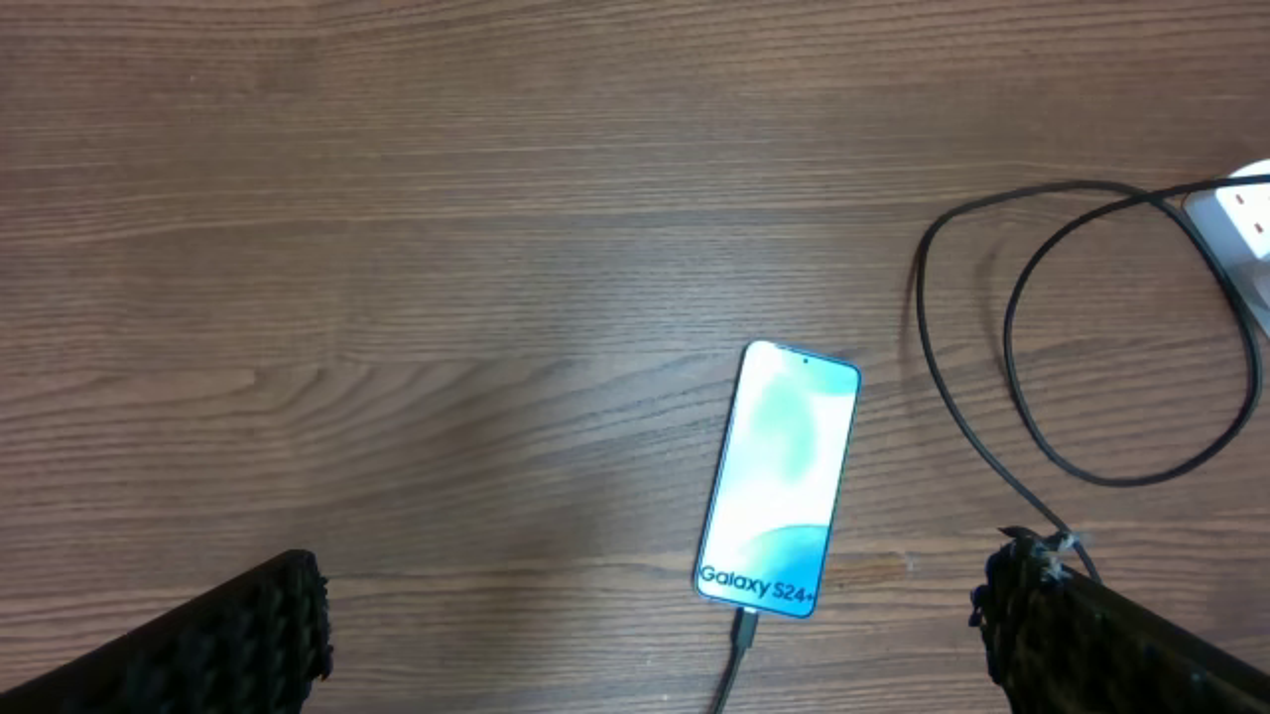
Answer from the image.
Is the white plug more or less of a hazard to an arm working on the right side of the view than to one on the left?
More.
Would moving the white plug a bit to the right, as the camera sees it, bring it sideways closer to the phone?
No.
